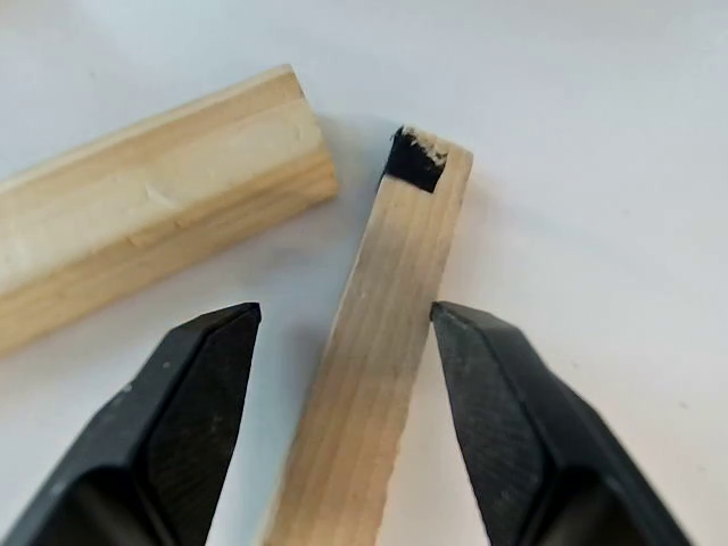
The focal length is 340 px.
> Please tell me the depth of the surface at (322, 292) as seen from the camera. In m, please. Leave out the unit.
0.112
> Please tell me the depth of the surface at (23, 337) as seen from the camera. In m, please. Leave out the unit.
0.096
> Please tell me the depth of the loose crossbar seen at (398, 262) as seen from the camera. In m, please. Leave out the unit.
0.105
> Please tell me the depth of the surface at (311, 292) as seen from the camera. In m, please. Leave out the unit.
0.112
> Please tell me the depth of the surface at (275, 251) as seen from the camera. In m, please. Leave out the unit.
0.115
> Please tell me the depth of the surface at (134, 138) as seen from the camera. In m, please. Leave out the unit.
0.098
